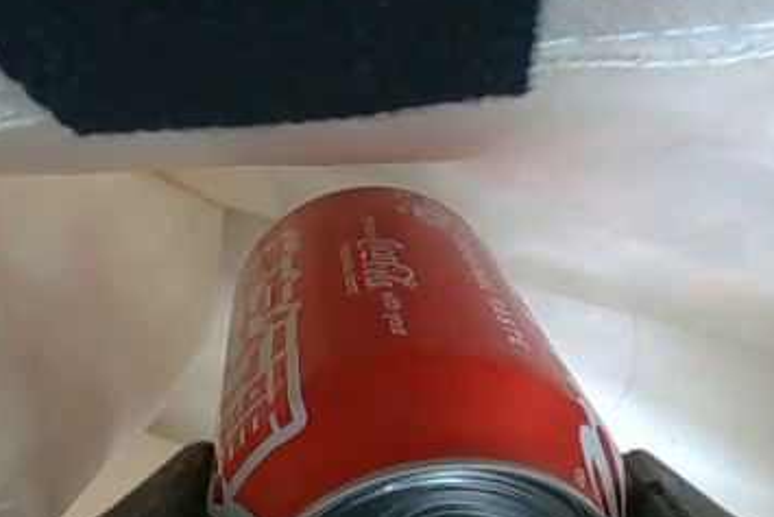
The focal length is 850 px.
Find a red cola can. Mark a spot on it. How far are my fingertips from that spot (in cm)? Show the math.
Where the fingertips would meet: pixel (426, 467), depth ≈ 14.9 cm
Red cola can: pixel (417, 485), depth ≈ 10.4 cm
Ahead = object depth − fingertip depth = 10.4 − 14.9 = -4.5 cm
Right of the fingertips ≈ -0.1 cm
Down from the fingertips ≈ -0.4 cm
Straight-line distance = √(ahead² + right² + down²) = √((-4.5)² + (-0.1)² + (-0.4)²) = 4.5 cm
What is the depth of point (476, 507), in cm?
10.6
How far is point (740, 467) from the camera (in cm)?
30.3
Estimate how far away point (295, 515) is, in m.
0.105
